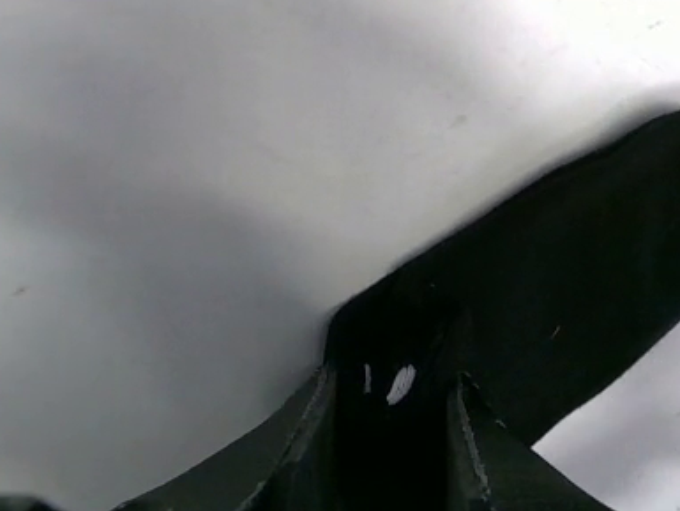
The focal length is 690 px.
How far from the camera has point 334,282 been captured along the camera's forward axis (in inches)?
5.92

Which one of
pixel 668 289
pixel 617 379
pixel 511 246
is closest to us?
pixel 511 246

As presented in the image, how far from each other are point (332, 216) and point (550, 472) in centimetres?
7.4

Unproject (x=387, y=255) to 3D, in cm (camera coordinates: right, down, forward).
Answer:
(1.1, 0.0, 15.4)

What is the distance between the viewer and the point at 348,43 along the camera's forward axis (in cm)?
13.2

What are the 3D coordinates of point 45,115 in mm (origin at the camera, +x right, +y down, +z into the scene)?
(-45, -21, 113)

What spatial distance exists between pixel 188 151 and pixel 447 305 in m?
0.07

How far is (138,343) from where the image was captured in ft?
0.44

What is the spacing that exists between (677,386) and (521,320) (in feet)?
0.35

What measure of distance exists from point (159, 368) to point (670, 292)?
0.15 meters

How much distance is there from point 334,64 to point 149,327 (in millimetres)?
60

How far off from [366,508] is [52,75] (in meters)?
0.11

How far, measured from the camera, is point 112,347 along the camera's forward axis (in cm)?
13.3

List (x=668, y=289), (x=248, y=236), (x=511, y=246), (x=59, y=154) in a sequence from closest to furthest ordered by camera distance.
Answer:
(x=59, y=154), (x=248, y=236), (x=511, y=246), (x=668, y=289)

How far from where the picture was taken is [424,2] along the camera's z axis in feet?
0.45

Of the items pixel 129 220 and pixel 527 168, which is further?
pixel 527 168

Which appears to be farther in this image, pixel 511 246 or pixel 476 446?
pixel 511 246

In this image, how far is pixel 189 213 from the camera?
5.11 inches

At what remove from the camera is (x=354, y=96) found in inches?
5.37

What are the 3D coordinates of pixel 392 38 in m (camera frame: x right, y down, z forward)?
(0.011, -0.042, 0.136)

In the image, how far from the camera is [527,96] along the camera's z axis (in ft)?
0.51

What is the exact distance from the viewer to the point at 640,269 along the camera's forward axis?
0.19 m

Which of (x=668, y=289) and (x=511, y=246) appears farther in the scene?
(x=668, y=289)
